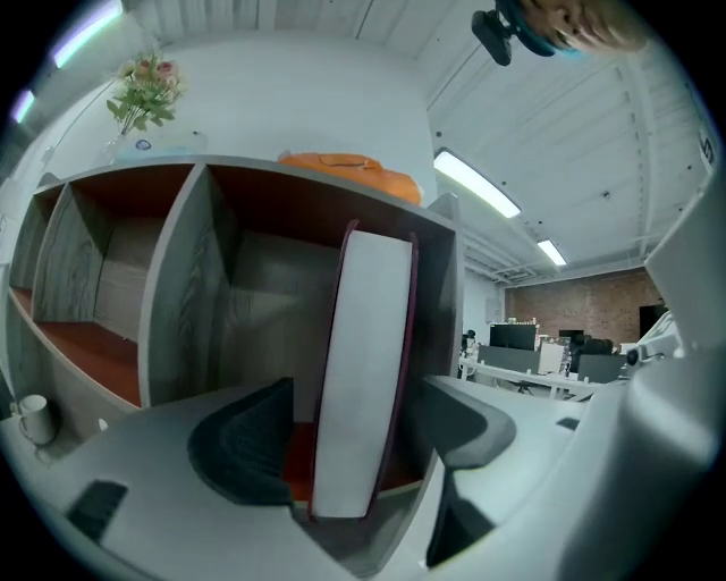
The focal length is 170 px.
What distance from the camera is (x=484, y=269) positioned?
3386mm

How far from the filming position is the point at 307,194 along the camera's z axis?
13.8 centimetres

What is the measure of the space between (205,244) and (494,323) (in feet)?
8.244

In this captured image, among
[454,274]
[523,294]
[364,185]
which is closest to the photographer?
[364,185]

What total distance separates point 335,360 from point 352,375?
12 millimetres

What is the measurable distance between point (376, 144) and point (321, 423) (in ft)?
1.537

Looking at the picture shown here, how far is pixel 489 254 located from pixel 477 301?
1.269 metres

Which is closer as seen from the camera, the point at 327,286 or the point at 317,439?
the point at 317,439

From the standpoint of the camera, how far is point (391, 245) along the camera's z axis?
0.102 metres

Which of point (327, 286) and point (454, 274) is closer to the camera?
point (454, 274)

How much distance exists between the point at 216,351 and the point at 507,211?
2.255 meters

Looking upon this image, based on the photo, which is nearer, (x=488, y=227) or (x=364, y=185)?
(x=364, y=185)

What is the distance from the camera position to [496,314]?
356.1 centimetres

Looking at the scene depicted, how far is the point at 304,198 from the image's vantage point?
0.469 ft

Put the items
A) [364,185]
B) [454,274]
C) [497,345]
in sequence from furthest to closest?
[497,345]
[454,274]
[364,185]

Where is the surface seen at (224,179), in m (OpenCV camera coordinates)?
(-0.126, -0.101, 0.112)

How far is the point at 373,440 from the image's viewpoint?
83 mm

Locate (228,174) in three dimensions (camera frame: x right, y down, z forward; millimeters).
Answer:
(-117, -102, 108)

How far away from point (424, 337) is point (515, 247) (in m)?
3.736

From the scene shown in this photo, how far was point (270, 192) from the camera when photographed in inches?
5.32

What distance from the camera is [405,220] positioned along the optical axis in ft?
0.526

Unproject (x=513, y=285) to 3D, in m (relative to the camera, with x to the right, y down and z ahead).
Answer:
(3.662, -0.151, 3.403)

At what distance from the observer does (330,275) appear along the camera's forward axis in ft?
0.810
